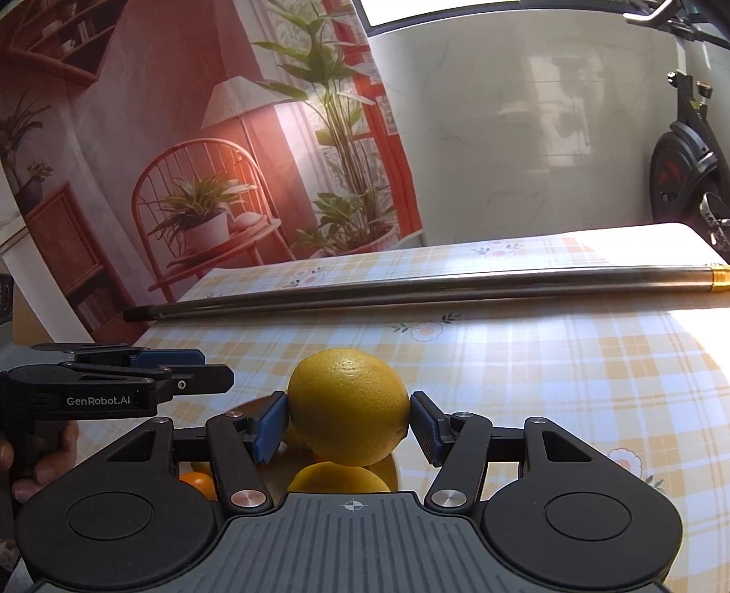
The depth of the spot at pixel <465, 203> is one hundred thirty-one centimetres.
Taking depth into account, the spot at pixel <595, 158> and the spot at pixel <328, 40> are one hundred nine centimetres apart.
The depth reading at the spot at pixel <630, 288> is twenty-five centimetres.
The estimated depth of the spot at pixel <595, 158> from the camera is ninety-nine centimetres.
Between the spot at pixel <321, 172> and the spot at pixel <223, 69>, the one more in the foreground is the spot at pixel <223, 69>.
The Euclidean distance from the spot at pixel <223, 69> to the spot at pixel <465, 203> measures one hundred five centimetres.
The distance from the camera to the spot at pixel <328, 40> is eighty-one centimetres.
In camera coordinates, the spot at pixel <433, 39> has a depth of ninety-three centimetres.
